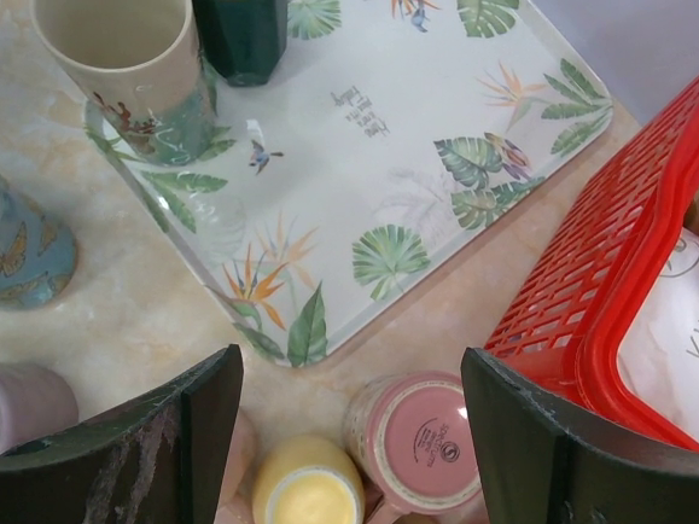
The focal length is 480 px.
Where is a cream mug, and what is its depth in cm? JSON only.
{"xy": [309, 494], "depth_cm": 28.2}
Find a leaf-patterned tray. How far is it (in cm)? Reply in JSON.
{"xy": [408, 117], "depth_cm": 45.6}
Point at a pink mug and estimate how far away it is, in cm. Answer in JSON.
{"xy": [234, 519], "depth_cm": 30.0}
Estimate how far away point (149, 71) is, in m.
0.28
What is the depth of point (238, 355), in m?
0.14
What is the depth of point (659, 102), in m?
0.49
